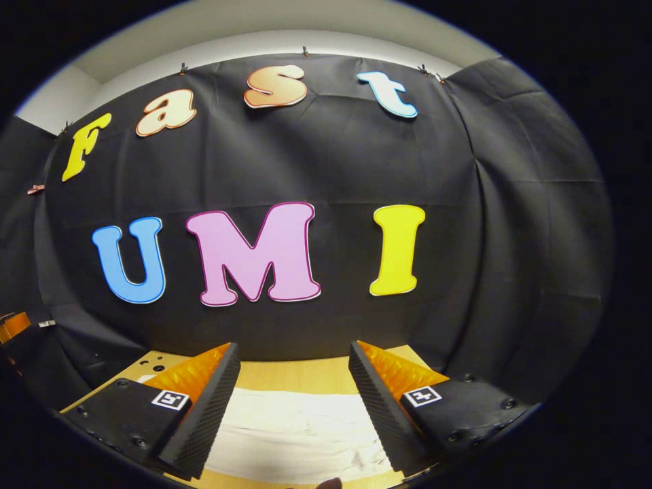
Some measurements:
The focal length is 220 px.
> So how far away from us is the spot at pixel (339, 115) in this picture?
That's 22.6 in.
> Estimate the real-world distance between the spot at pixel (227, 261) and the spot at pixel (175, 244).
Looks like 7.4 in.
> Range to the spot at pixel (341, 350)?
Roughly 28.3 in from the viewpoint.
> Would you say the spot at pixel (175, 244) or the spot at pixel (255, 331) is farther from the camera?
The more distant is the spot at pixel (255, 331).
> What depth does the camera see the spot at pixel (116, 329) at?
About 21.4 in from the camera.
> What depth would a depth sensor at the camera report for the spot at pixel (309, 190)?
The depth is 24.0 in.
